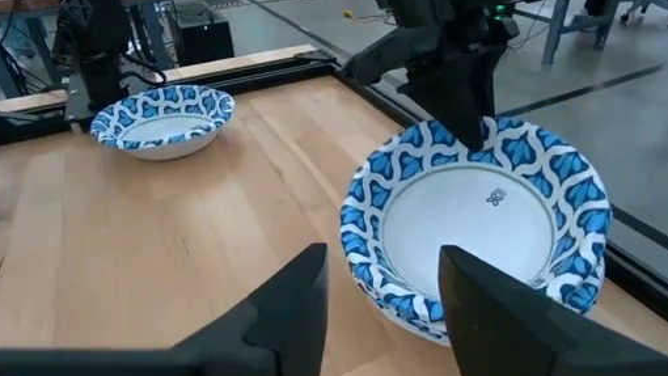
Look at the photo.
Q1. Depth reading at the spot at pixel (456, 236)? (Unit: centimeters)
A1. ~32.8 centimetres

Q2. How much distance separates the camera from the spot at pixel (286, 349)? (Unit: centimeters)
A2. ~6.4 centimetres

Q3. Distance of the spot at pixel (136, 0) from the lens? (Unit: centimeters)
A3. ~173.2 centimetres

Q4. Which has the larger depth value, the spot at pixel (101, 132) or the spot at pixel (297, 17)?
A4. the spot at pixel (297, 17)

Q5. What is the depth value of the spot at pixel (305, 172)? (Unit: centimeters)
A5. ~51.5 centimetres

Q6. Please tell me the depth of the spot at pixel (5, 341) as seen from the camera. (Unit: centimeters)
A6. ~33.1 centimetres

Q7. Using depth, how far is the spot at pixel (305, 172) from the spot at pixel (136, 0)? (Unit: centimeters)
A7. ~161.5 centimetres

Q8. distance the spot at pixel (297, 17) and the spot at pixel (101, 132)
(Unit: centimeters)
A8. ~384.8 centimetres

